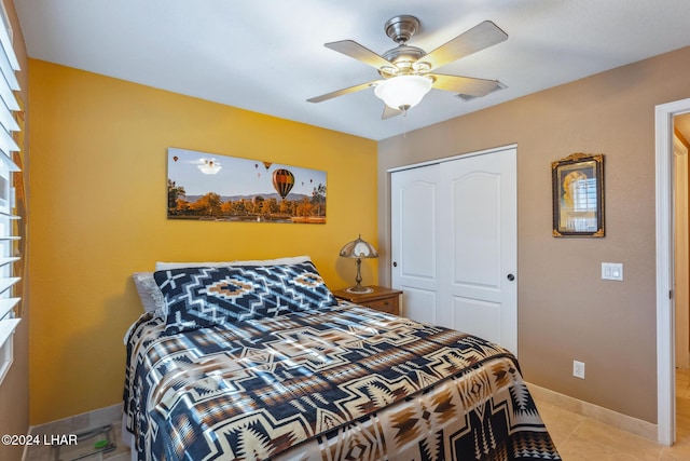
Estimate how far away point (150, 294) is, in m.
2.24
